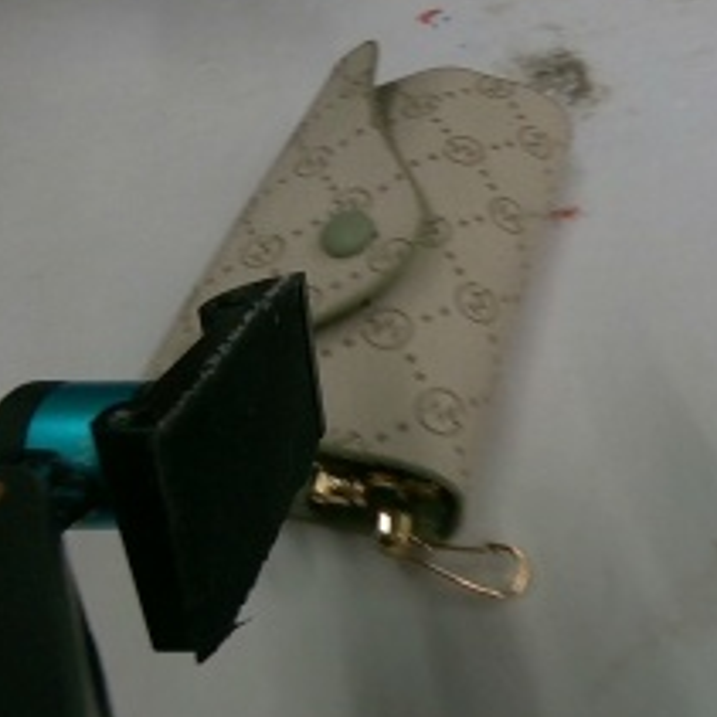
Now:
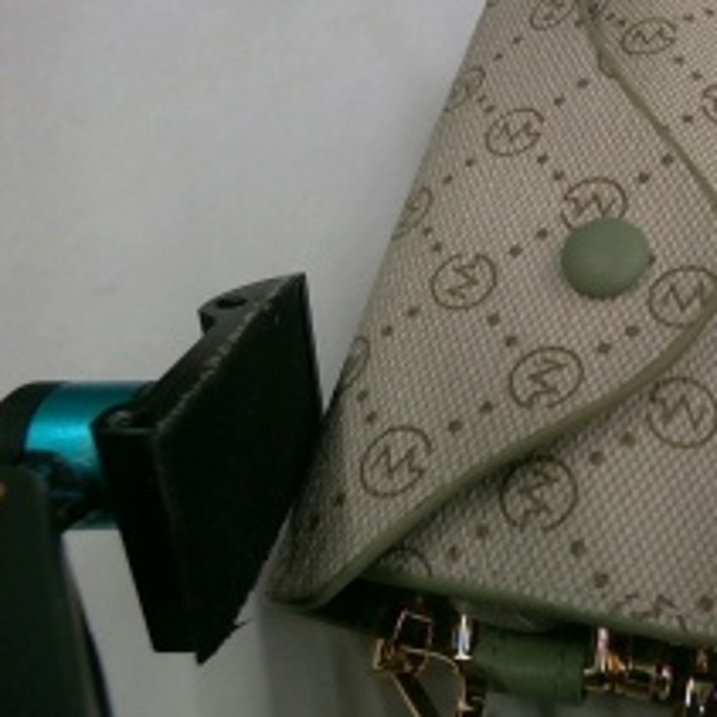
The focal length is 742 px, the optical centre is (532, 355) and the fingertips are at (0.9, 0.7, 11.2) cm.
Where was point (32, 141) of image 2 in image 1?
out of view
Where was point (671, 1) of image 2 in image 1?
[441, 83]
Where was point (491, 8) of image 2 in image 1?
[324, 86]
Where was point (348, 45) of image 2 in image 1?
[240, 113]
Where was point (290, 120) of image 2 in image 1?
[189, 164]
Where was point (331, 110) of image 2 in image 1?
[220, 157]
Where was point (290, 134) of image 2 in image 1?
[188, 173]
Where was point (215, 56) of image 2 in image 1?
[140, 117]
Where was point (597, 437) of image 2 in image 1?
[327, 340]
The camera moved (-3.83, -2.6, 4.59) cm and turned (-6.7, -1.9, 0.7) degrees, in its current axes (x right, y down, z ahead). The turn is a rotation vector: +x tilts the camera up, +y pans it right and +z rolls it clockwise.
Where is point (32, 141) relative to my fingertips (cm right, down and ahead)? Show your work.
Match in image 1: out of view, so can't triangulate
Depth by eye ≈ 14.9 cm
Right of the camera ≈ -10.2 cm
Down from the camera ≈ -4.4 cm
From the fingertips = (right, down, depth) − fingertips = (-10.2, -4.4, 14.9) − (0.9, 0.7, 11.2) = (-11.1, -5.1, 3.7) cm
Between the fingers? no
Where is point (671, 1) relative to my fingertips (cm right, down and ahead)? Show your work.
Match in image 1: (441, 83)
Lens distortion: small
Without the rotation = (441, 83) rotated by (6.7, 1.9, -0.7) degrees = (458, -18)
Disparity in x = 458 − 671 = -213 px
Pixels from centre = 458 − 532 = -74 px
Depth = (focal length × move right − pixels from centre × move ahead) / disparity = (742 × (-3.83) − (-74) × 4.59) / (-213) = (-2841.86 − (-339.66)) / (-213) = -2502.2 / (-213) = 11.7 cm
Right of the camera = (x − centre x) × depth / focal length = (671 − 532) × 11.7 / 742 = 2.2 cm
Down from the camera = (y − centre y) × depth / focal length = (1 − 355) × 11.7 / 742 = -5.6 cm
From the fingertips = (right, down, depth) − fingertips = (2.2, -5.6, 11.7) − (0.9, 0.7, 11.2) = (1.3, -6.3, 0.5) cm
Between the fingers? no
